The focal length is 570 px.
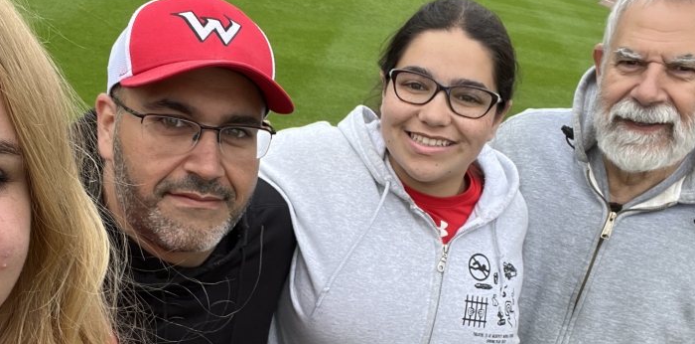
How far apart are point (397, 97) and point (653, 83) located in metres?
1.08

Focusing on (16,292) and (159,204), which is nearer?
(16,292)

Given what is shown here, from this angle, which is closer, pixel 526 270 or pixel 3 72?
pixel 3 72

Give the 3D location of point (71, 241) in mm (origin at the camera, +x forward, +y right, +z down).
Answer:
(1321, -665, 167)

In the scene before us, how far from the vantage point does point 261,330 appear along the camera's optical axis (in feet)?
6.66

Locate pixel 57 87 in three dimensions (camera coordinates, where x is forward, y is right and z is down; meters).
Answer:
(1.24, -0.67, -0.19)

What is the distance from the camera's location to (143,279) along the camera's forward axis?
171 cm

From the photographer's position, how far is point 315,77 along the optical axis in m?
7.72

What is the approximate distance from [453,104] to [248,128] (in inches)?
32.0

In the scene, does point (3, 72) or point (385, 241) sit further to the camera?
point (385, 241)

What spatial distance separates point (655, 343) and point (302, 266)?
4.72ft

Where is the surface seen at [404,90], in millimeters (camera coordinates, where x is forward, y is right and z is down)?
(2230, 219, -317)

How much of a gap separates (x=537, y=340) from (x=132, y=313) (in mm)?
1642

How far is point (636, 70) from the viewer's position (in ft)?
8.13

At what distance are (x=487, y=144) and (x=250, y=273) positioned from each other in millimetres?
1501

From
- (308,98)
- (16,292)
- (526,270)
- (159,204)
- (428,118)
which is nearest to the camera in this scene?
(16,292)

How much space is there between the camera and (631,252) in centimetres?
243

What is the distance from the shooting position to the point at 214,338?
1813 millimetres

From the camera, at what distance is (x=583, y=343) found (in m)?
2.42

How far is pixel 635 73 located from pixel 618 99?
0.13 m

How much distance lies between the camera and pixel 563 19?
1601 cm

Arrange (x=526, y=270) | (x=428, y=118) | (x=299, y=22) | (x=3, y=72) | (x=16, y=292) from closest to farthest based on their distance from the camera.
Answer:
(x=3, y=72) < (x=16, y=292) < (x=428, y=118) < (x=526, y=270) < (x=299, y=22)

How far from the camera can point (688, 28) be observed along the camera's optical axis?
239 cm
